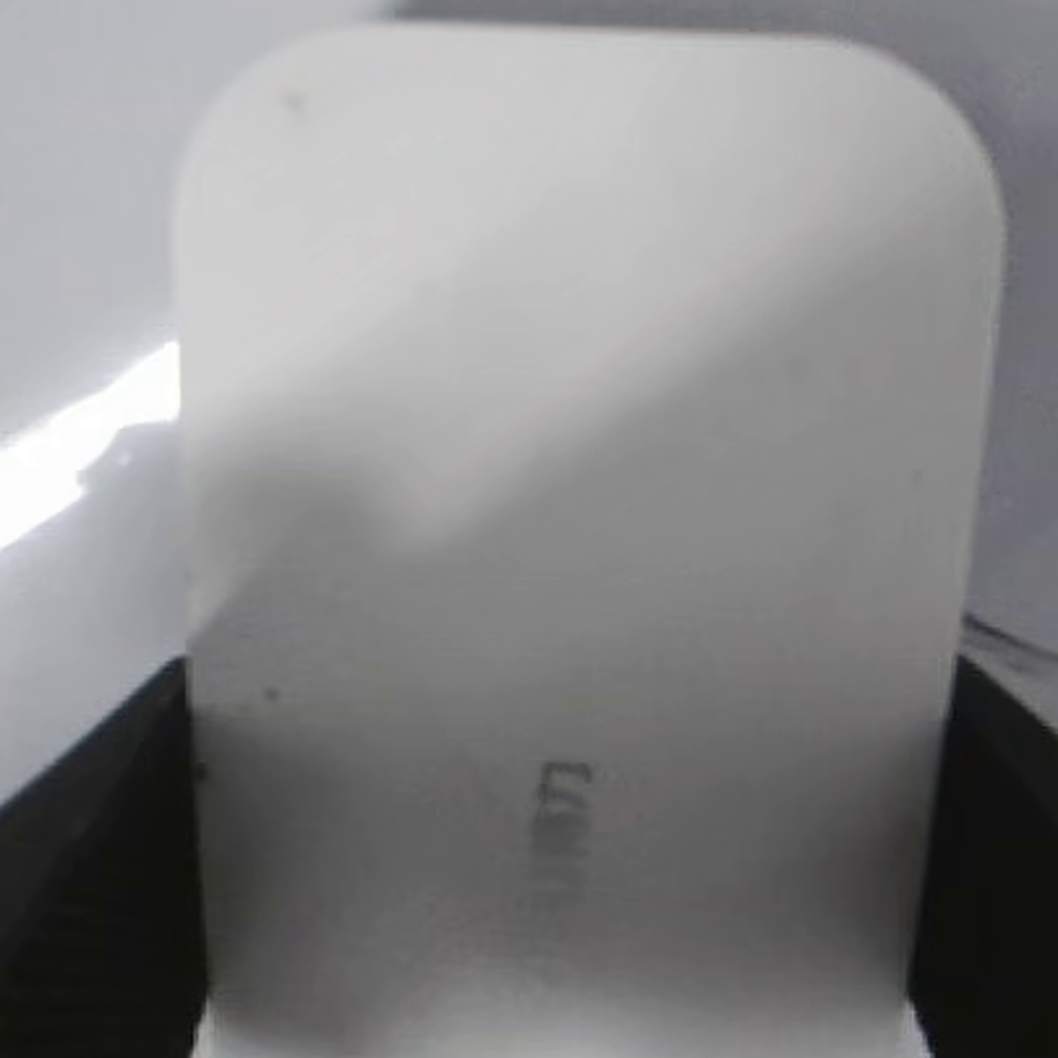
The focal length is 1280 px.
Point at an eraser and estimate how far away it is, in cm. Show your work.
Pixel: (576, 536)
Edge pixels: (192, 581), (965, 581)
Size in pixels = 965 - 192 = 773 px
Actual size ≈ 6.2 cm
Depth = focal length · actual size / size in pixels = 1280 · 6.2 / 773 = 10.3 cm
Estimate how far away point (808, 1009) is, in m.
0.110
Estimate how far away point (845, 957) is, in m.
0.109
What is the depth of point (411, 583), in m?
0.103
